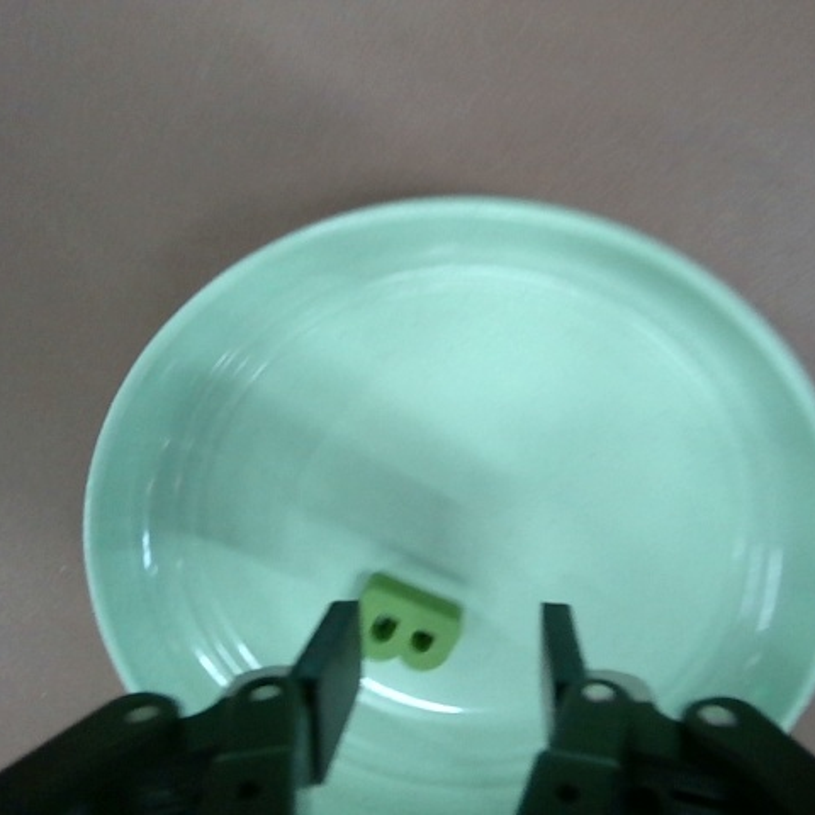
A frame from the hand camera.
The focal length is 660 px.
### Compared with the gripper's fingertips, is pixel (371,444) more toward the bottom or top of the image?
top

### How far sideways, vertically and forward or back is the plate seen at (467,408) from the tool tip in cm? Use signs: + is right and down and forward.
(+0.5, -6.3, +1.8)

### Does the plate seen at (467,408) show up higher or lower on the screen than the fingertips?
higher

